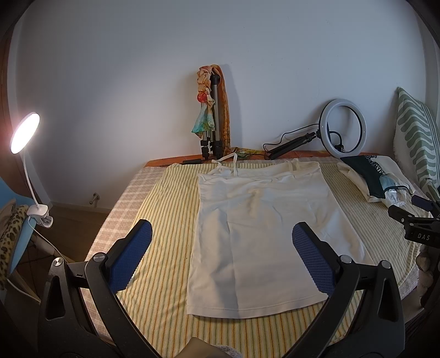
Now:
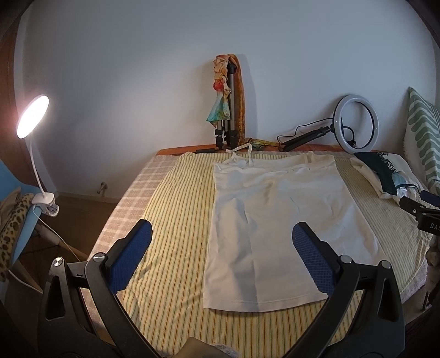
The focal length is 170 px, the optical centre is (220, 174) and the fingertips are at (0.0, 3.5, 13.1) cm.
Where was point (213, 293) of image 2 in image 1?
[195, 301]
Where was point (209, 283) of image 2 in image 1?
[192, 291]
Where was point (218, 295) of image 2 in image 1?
[201, 302]
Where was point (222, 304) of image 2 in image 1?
[204, 311]
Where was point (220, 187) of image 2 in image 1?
[204, 198]
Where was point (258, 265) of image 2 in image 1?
[239, 274]
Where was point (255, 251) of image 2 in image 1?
[237, 260]
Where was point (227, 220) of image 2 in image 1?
[209, 230]
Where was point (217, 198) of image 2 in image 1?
[201, 209]
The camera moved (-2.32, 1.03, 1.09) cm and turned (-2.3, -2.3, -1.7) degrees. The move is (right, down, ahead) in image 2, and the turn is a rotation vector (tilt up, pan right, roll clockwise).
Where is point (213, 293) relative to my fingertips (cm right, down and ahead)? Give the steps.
In image 1: (195, 301)
Lens distortion: too large to triangulate
Estimated depth: about 19.4 cm
Right of the camera: about -1.0 cm
Down from the camera: about 16.7 cm
From the fingertips = (right, down, depth) - fingertips = (-1.0, 16.7, 19.4) - (0.0, 3.5, 13.1) = (-1.0, 13.2, 6.3) cm
Is that point where the fingertips would close? no
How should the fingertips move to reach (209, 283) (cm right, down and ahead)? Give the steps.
In image 1: (192, 291)
Lens distortion: too large to triangulate
Estimated depth: about 21.0 cm
Right of the camera: about -1.6 cm
Down from the camera: about 15.9 cm
From the fingertips = (right, down, depth) - fingertips = (-1.6, 15.9, 21.0) - (0.0, 3.5, 13.1) = (-1.6, 12.4, 7.9) cm
Is that point where the fingertips would close? no
